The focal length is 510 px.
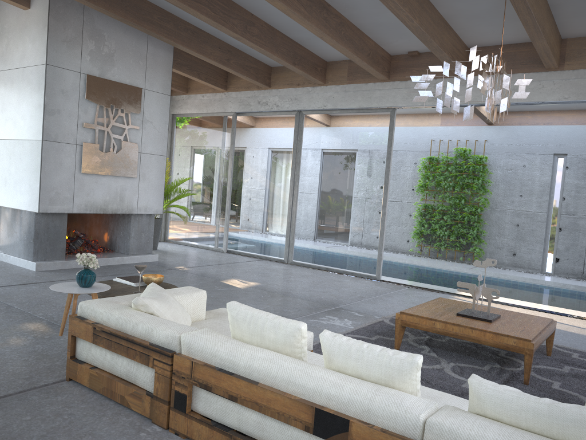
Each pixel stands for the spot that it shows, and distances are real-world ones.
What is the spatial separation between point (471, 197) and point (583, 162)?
7.39 ft

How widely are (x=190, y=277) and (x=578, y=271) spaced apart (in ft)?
25.3

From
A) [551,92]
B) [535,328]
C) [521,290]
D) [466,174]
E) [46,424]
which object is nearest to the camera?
[46,424]

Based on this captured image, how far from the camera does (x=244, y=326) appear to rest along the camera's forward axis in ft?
8.76

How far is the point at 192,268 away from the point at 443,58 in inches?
185

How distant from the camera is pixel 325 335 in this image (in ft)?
7.82

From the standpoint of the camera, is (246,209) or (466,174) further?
(466,174)

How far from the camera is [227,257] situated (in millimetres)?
9342

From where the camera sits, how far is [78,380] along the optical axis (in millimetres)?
3187

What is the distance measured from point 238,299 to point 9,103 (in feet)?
14.1

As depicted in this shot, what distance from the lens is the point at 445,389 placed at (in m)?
3.58

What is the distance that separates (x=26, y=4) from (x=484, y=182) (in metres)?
9.01

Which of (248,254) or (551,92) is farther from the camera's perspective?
(248,254)

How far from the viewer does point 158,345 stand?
2.78 meters

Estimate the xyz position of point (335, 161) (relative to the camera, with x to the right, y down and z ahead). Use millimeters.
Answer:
(722, -993, 8593)

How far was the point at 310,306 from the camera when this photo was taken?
19.4 feet

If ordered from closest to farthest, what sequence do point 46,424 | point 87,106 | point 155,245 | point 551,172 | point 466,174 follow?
point 46,424, point 87,106, point 155,245, point 551,172, point 466,174

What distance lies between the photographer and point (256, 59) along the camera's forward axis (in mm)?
8813

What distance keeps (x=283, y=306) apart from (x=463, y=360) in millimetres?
2177

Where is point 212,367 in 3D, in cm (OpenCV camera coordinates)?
(-40, 73, 252)

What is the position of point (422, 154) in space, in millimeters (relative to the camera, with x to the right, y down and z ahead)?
(3064, -1535, 11997)

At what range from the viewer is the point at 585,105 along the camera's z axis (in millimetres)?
9851

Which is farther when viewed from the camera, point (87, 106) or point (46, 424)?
point (87, 106)
